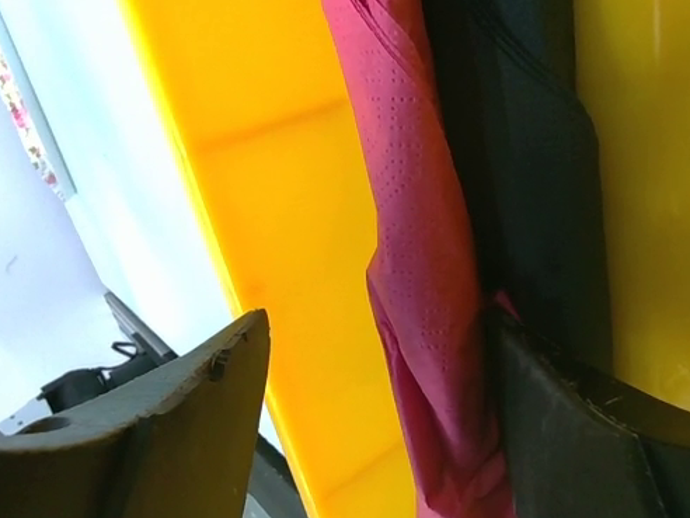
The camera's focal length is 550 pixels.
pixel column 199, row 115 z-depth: 13.7 cm
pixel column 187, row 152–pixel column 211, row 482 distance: 7.7 cm
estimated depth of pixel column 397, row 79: 11.1 cm
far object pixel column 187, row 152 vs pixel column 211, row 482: Pixel column 187, row 152
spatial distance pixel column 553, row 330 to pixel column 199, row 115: 9.7 cm
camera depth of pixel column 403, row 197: 11.4 cm
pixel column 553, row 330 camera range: 11.6 cm
